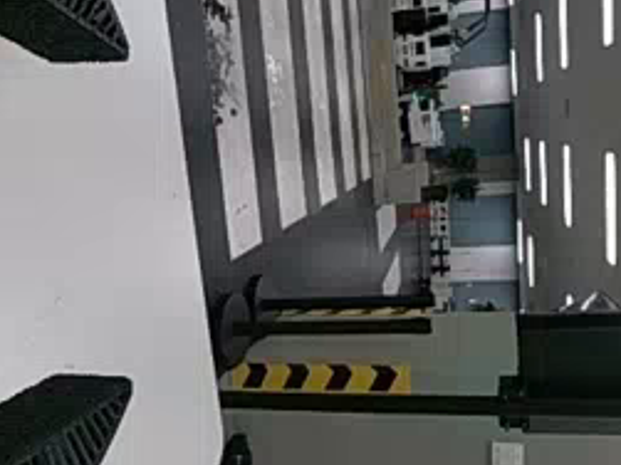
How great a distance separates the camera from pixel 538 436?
212.9 centimetres

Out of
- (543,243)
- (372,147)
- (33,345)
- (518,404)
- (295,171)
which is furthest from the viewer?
(543,243)

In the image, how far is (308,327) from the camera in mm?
2313

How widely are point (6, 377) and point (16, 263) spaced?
0.237 ft

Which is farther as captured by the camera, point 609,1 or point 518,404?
point 609,1

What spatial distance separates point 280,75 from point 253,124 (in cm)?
62.0

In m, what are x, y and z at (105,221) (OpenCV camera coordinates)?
(-0.169, -0.010, 0.449)

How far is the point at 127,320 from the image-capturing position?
18.56 inches

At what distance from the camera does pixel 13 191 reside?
35.9 centimetres

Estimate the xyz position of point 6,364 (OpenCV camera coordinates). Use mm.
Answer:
(-192, 84, 348)

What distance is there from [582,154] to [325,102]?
14.533 ft

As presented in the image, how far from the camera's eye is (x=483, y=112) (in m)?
13.514

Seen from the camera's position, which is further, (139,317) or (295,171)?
(295,171)

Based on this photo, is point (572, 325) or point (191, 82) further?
point (191, 82)

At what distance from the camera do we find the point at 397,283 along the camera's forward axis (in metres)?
8.496

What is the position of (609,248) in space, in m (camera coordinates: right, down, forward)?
(3.354, 0.179, 5.878)

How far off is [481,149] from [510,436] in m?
12.395

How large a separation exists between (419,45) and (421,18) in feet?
1.482

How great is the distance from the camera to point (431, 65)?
9.237 metres

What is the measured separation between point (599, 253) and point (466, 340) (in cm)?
485.4

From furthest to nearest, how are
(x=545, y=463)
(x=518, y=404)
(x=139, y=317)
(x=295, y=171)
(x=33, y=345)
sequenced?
1. (x=295, y=171)
2. (x=545, y=463)
3. (x=518, y=404)
4. (x=139, y=317)
5. (x=33, y=345)

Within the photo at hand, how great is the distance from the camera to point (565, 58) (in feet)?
25.219

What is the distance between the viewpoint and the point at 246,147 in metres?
2.724
